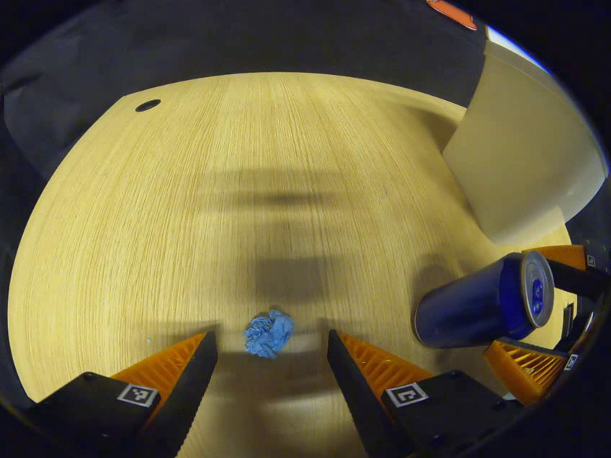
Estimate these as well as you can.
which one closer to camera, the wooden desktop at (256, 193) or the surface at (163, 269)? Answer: The surface at (163, 269)
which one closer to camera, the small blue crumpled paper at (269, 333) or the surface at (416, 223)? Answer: The small blue crumpled paper at (269, 333)
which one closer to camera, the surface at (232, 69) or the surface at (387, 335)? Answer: The surface at (387, 335)
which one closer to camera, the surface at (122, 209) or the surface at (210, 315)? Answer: The surface at (210, 315)
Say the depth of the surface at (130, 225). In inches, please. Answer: 7.3 inches
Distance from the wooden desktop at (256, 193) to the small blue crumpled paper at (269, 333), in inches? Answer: 5.9 inches
